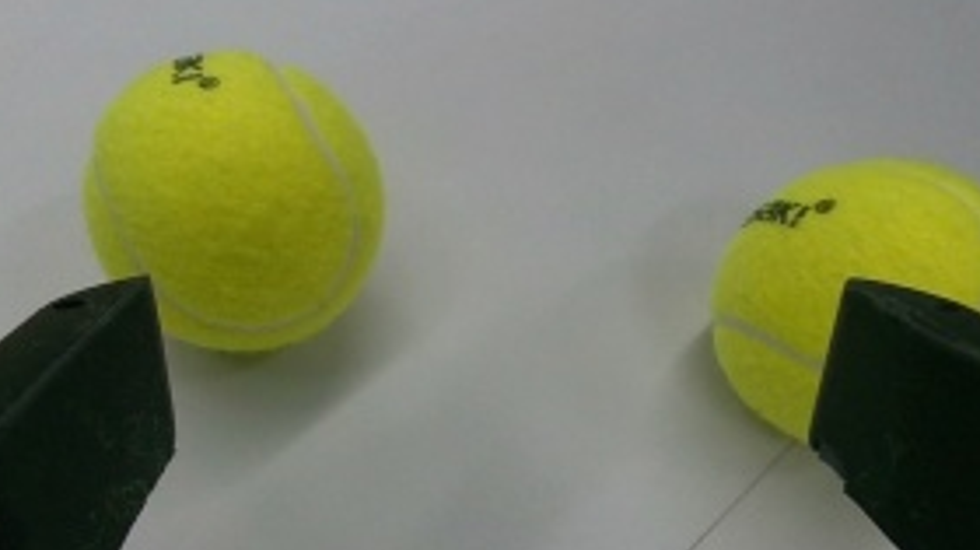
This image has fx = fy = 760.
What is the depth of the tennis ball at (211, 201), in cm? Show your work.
Real span ≈ 6.1 cm
Edge pixels: (85, 201), (383, 201)
Span in the image = 383 − 85 = 298 px
Distance = focal length × real span ÷ span in the image = 760 × 6.1 ÷ 298 = 15.6 cm
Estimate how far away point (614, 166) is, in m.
0.240
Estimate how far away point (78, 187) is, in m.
0.218
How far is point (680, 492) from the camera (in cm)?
18.5
